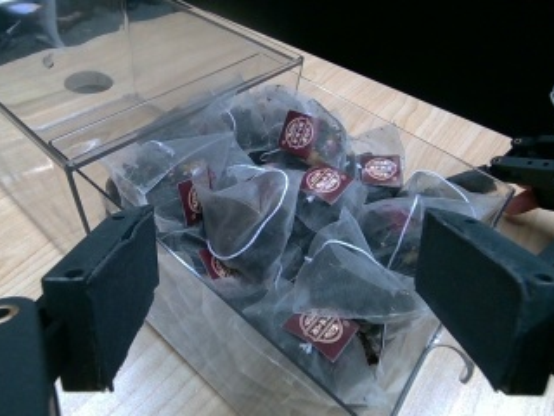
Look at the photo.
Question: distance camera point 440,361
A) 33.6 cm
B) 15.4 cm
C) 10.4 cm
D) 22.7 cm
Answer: D

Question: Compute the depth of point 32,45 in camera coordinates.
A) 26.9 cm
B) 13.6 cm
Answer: A

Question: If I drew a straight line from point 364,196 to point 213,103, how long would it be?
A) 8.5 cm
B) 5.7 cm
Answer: A

